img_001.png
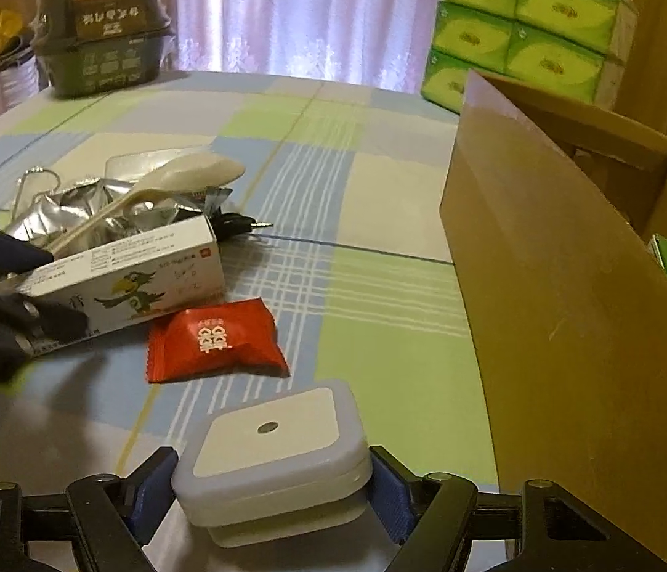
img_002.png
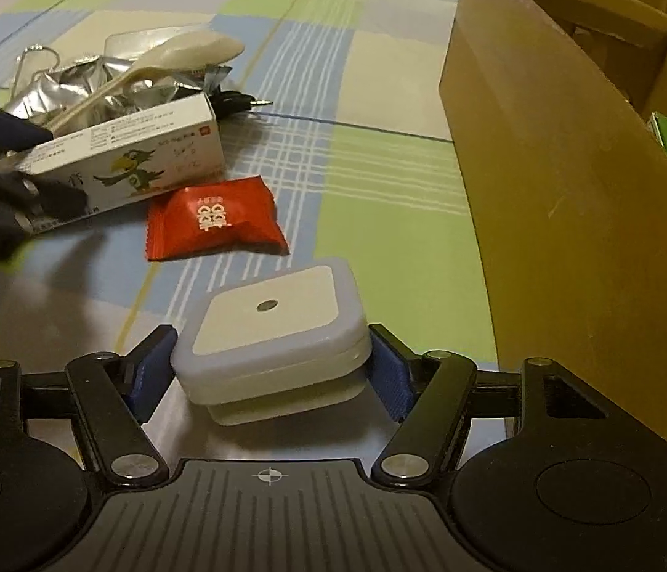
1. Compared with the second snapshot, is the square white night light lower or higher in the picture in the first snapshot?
lower
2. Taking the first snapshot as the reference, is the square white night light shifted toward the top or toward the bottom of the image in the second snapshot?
toward the top
